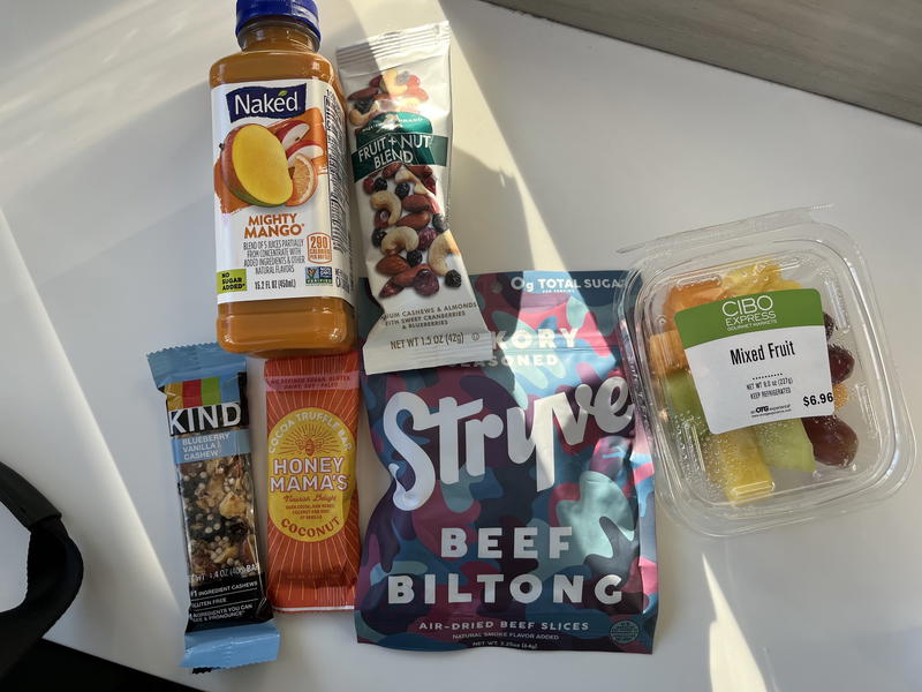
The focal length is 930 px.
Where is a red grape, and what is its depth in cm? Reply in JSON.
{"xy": [831, 439], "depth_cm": 41.9}
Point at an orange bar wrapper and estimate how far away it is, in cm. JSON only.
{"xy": [314, 481], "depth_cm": 43.8}
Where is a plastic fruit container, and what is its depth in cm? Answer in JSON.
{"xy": [762, 374], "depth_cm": 40.9}
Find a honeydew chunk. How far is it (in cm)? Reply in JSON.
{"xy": [685, 401], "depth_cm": 42.7}
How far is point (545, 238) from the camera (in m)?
0.460
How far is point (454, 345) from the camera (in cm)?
43.5
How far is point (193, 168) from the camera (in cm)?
46.5
